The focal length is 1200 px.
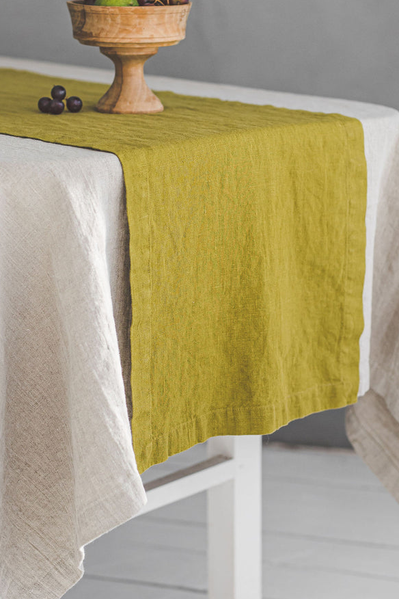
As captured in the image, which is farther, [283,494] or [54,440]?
[283,494]

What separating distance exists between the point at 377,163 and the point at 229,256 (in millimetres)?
304

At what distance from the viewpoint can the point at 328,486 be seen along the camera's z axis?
2.45m

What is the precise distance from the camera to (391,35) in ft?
7.99

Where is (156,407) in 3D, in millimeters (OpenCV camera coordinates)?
(-49, 124, 1380)

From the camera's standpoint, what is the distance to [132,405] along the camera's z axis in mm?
1347

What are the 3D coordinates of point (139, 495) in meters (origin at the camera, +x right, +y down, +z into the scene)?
(-0.06, 0.20, 1.23)

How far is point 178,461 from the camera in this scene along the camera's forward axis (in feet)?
8.53

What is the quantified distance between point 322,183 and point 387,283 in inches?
9.3

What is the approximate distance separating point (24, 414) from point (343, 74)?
4.62ft

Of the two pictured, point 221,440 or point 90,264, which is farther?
point 221,440

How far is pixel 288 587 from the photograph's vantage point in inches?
79.6

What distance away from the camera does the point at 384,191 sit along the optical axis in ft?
5.44

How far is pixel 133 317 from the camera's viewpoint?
1.33 meters

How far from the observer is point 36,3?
8.63 feet

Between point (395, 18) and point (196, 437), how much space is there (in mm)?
1295

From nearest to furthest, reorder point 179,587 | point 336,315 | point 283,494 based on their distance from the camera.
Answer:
point 336,315, point 179,587, point 283,494

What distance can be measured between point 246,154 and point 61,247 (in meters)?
0.30

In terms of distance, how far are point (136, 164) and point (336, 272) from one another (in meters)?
0.38

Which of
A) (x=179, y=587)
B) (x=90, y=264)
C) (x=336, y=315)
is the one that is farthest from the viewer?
(x=179, y=587)

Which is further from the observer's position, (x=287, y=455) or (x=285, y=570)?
(x=287, y=455)

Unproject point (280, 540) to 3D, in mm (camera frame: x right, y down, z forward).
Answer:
(147, 438, 2191)

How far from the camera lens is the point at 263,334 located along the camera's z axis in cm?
145
